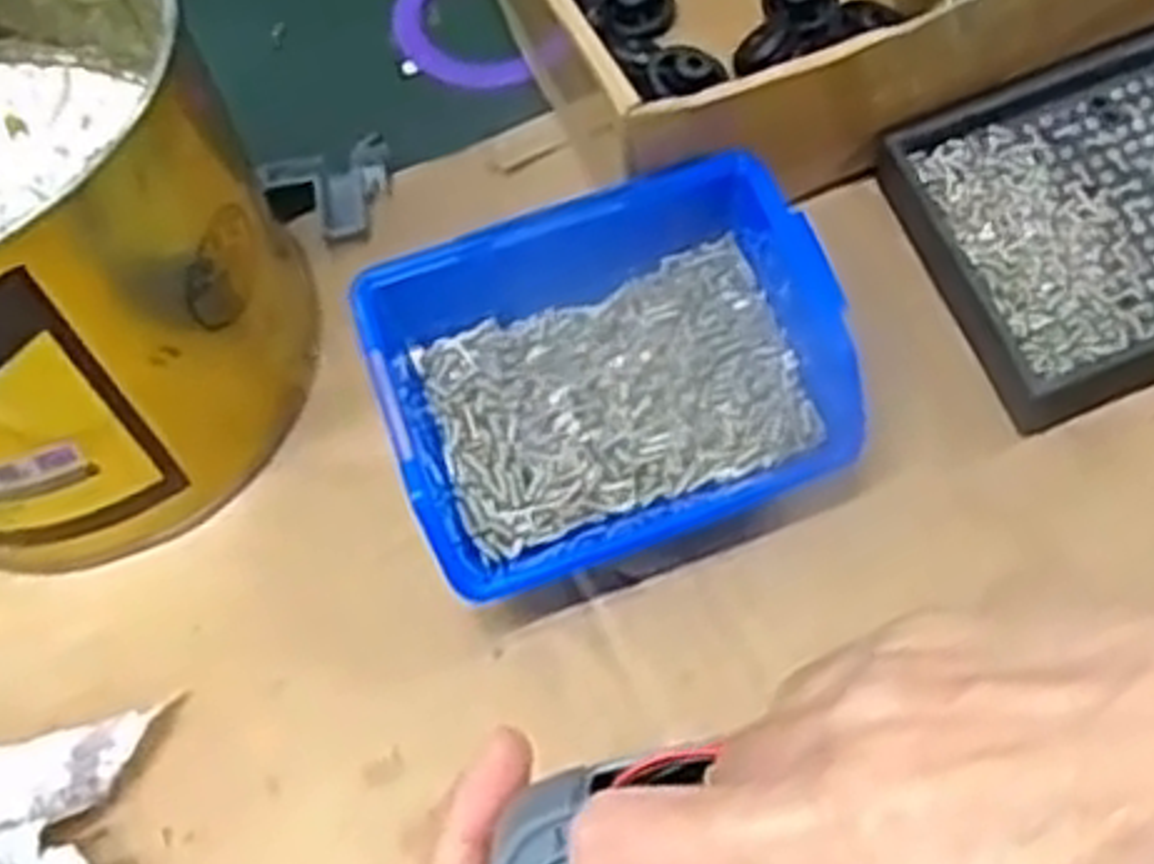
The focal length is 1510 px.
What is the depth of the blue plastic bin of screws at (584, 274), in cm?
37.9
